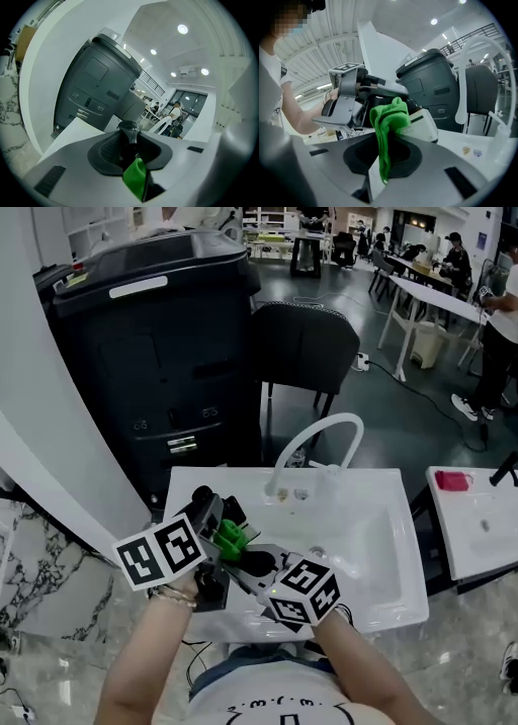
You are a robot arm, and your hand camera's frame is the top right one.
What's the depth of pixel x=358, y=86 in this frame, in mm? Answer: The depth is 109 millimetres.
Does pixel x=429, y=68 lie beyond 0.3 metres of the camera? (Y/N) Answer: Y.
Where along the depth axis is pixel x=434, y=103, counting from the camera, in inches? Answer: I'd estimate 16.2 inches.
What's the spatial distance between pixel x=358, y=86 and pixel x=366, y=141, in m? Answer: I get 0.096 metres.
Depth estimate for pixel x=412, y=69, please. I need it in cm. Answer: Maybe 48.8 centimetres.
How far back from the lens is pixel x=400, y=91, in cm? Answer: Maybe 12.0 centimetres.
